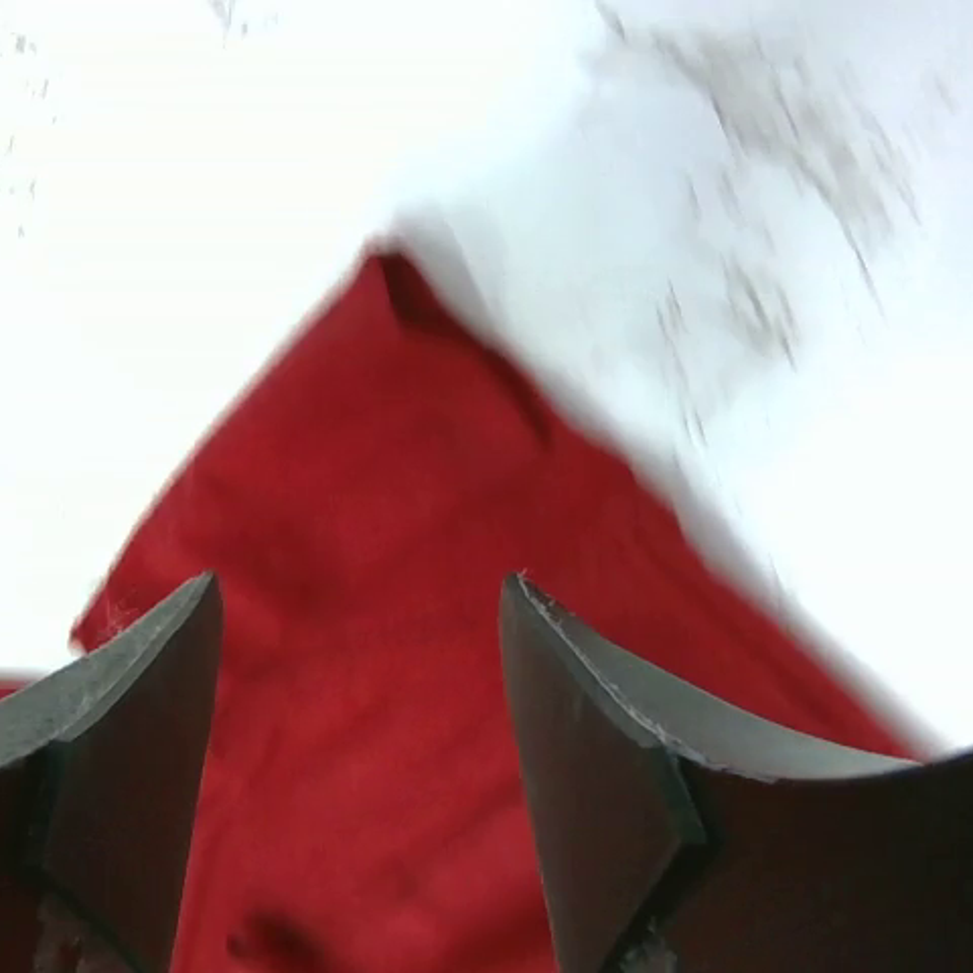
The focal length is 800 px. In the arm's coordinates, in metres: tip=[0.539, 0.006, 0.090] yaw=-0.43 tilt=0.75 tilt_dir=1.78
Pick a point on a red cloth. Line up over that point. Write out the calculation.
Red cloth: pixel (361, 505)
Spot straight below the gripper: (491, 501)
Gap right in the image ≈ -0.037 m
Gap up in the image ≈ -0.006 m
Image right, in the arm's axes = (cos(yaw), sin(yaw)) = (cos(-0.43), sin(-0.43)) = (0.909, -0.417)
Image up, in the arm's axes = (-sin(yaw), cos(yaw)) = (0.417, 0.909)
Move = gap right × image right + gap up × image up = -0.037 × (0.909, -0.417) + (-0.006) × (0.417, 0.909) = (-0.036, 0.010) m
New position = tip + move = (0.539, 0.006) + (-0.036, 0.010) = (0.503, 0.016) m
Distance to move = √((-0.036)² + 0.010²) = 0.037 m
Lined up already (within 0.02 m)? 0.037 ≥ 0.02, so no
